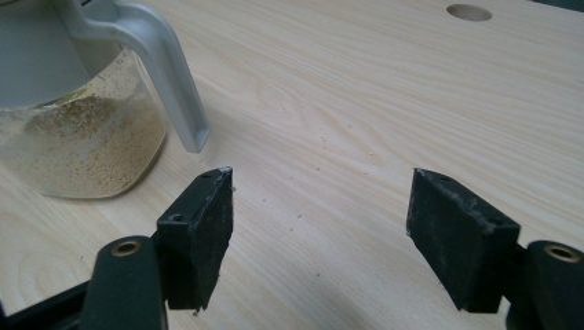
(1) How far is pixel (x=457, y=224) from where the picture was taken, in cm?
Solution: That's 7.4 cm.
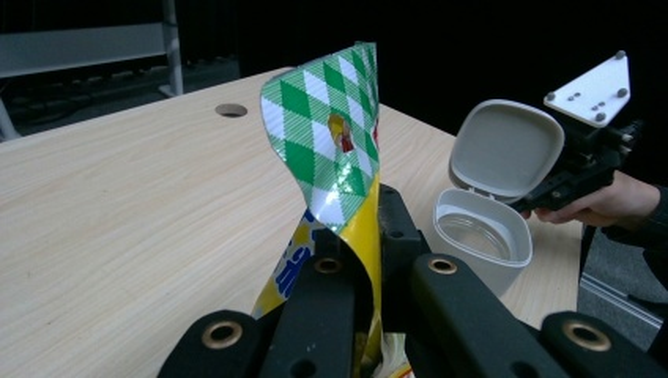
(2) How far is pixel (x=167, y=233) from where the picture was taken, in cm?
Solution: That's 32.9 cm.
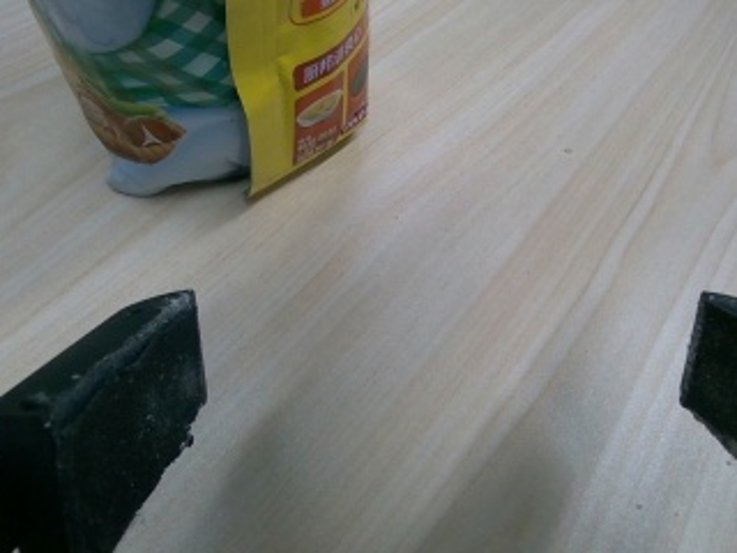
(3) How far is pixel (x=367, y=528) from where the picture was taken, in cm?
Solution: That's 10.7 cm.
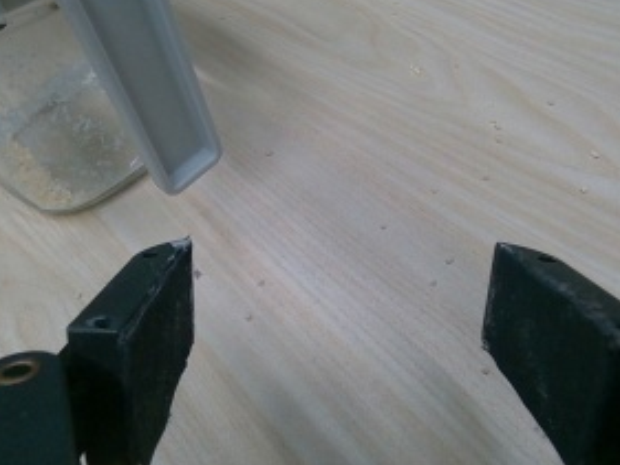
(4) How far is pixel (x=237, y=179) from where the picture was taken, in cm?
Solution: That's 16.8 cm.
